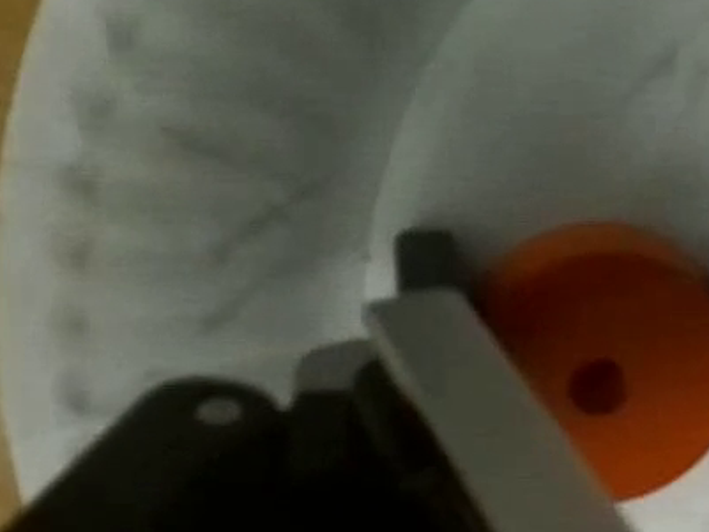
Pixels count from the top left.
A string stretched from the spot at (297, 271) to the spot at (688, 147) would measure 5.3 cm.
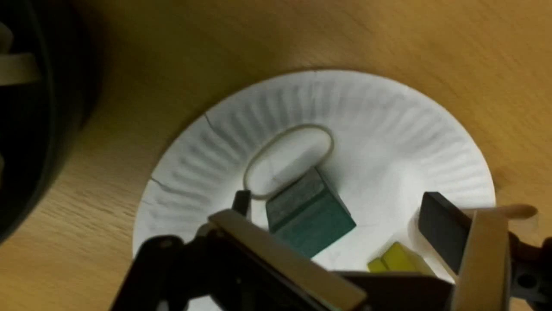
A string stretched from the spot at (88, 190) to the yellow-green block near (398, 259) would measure 20.4 cm.
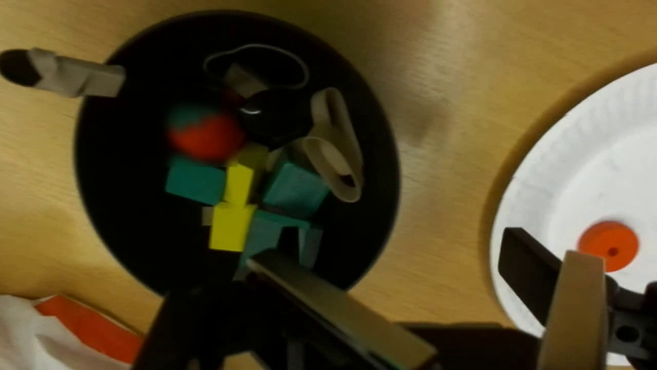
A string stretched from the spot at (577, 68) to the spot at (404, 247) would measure 16.4 cm.
